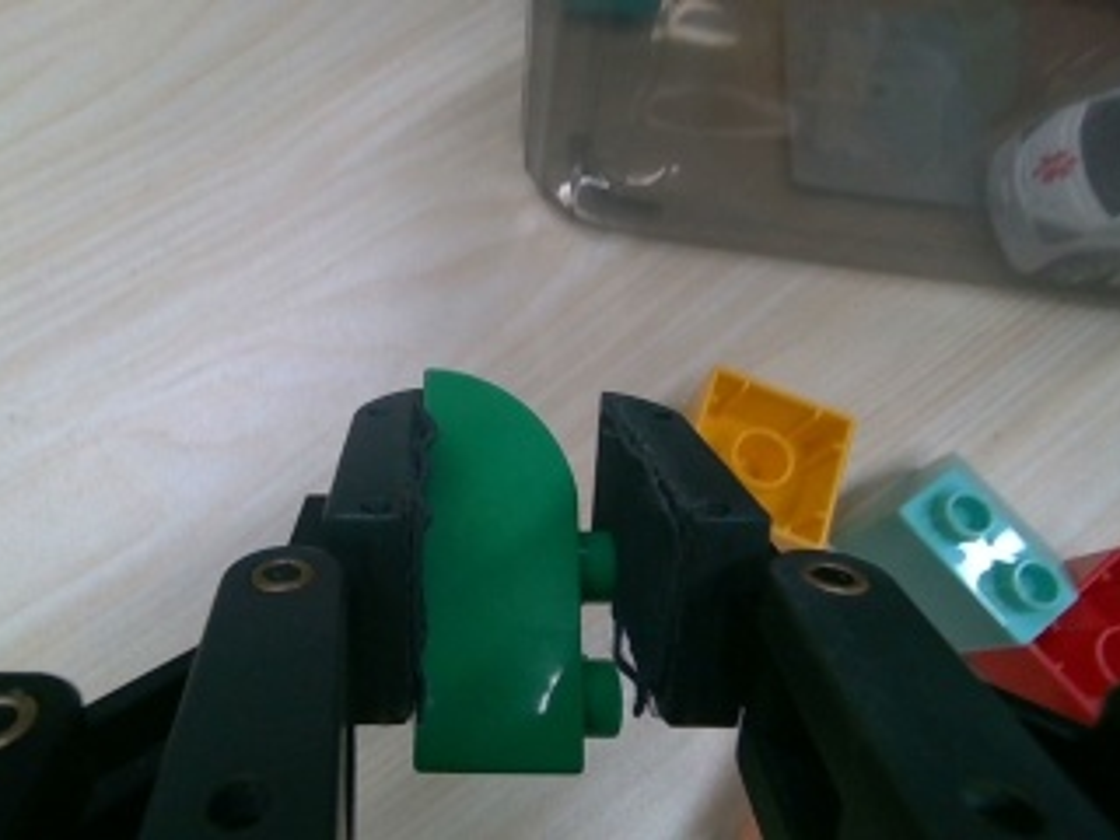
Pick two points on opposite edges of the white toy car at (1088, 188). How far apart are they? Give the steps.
Physical span ≈ 4.4 cm
Edges: (1088, 103), (1088, 285)
Span in the image = 285 - 103 = 182 px
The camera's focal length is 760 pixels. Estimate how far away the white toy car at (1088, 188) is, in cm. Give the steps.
Distance = focal length × physical span / span in the image = 760 × 4.4 / 182 = 18.4 cm
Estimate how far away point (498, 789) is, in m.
0.156
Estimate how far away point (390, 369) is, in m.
0.190
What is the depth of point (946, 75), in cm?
22.2
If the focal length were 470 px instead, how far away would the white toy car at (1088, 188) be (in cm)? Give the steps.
Distance = focal length × physical span / span in the image = 470 × 4.4 / 182 = 11.4 cm
